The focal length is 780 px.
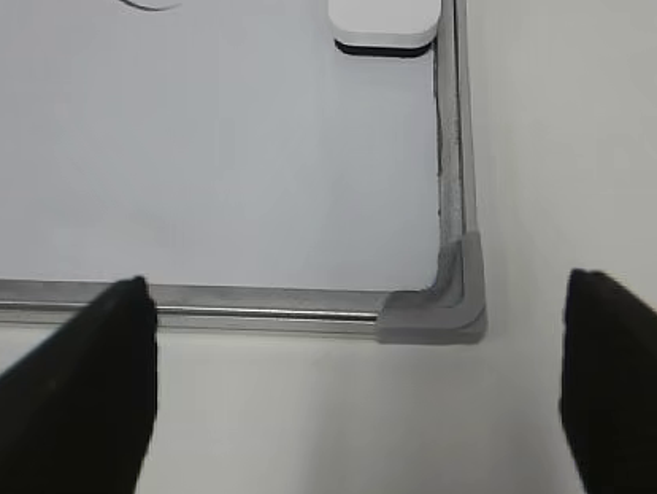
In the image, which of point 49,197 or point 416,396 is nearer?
point 416,396

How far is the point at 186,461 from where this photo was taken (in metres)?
0.33

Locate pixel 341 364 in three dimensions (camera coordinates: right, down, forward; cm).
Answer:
(0.6, 5.0, 34.4)

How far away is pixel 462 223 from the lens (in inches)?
14.29

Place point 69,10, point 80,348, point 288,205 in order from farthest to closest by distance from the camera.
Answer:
point 69,10, point 288,205, point 80,348

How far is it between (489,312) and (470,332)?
2.0cm

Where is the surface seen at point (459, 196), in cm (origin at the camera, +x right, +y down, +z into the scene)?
(6.3, -2.4, 37.1)

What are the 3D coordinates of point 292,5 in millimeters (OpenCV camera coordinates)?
(-21, -141, 447)

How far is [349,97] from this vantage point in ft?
1.34

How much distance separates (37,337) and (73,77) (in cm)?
14.9

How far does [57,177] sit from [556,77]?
26.7 centimetres

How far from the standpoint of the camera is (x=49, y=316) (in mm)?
357

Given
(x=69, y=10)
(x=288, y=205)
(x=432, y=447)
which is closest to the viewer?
(x=432, y=447)

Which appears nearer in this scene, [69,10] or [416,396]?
[416,396]

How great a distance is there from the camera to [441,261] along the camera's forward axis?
0.35 meters

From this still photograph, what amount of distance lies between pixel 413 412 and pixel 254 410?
0.07 meters

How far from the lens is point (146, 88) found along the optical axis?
16.53 inches

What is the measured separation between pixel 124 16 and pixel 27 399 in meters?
0.40

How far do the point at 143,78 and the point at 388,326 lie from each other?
0.20 m

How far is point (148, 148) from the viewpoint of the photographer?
0.40 m

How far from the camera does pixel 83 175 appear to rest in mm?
394

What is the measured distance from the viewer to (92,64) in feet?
1.41

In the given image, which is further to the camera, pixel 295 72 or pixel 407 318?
pixel 295 72
